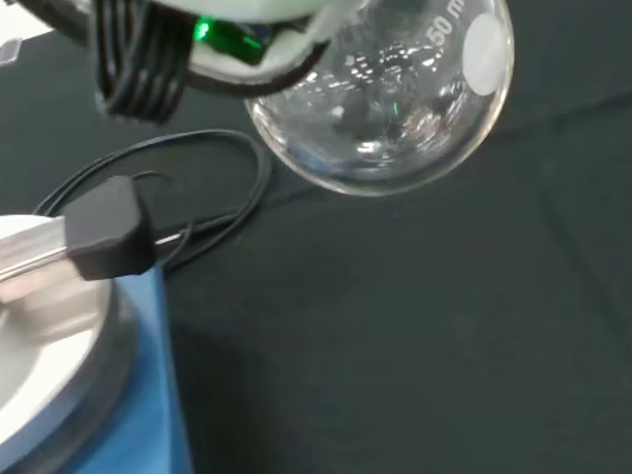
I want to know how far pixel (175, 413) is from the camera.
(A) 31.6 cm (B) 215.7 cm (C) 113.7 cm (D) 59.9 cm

A

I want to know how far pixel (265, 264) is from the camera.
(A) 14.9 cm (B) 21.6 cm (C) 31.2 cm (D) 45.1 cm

D

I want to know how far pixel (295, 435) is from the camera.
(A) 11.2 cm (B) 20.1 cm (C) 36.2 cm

C

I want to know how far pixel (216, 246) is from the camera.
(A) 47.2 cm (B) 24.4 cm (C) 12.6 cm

A

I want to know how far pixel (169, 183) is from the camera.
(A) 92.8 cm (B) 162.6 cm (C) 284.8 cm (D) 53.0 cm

D

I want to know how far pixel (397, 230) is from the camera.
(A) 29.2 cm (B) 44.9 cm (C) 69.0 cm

B

